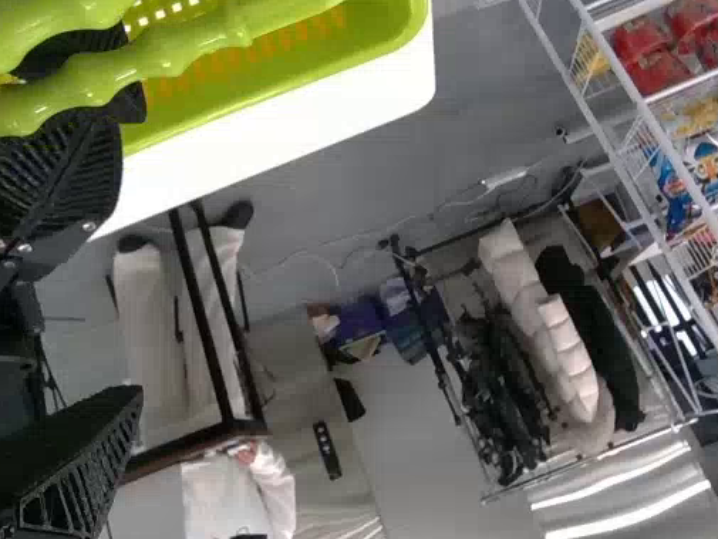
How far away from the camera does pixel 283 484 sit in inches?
82.30

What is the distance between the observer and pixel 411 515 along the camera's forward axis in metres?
4.566

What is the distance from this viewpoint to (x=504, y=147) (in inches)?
109.49

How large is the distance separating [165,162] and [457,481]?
4.391 meters

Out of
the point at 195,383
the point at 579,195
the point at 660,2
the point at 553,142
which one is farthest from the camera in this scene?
the point at 579,195

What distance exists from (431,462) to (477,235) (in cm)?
206.5

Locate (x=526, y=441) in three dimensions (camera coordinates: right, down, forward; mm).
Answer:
(867, 888, 2896)

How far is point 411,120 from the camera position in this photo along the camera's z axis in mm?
2280

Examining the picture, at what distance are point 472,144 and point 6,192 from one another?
2603 millimetres

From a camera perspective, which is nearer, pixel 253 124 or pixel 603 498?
pixel 253 124

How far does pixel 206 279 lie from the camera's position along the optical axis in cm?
229.3

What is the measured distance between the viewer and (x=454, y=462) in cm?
462.0

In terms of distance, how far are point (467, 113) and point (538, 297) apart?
1.172 m

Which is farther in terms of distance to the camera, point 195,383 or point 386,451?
point 386,451

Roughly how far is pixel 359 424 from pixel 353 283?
4.917 feet

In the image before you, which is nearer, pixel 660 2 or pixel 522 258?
pixel 660 2

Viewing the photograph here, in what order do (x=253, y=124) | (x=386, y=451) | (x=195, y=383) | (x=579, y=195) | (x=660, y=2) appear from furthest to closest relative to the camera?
(x=386, y=451) → (x=579, y=195) → (x=195, y=383) → (x=660, y=2) → (x=253, y=124)

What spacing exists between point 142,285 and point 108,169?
2.237m

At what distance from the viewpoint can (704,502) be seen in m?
3.248

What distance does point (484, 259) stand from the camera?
3209 millimetres

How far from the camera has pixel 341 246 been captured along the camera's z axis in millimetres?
3229

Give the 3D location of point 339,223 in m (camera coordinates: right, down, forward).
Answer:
(-0.104, -0.242, 2.955)

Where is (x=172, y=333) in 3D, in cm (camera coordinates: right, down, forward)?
(-76.1, 26.1, 229.6)
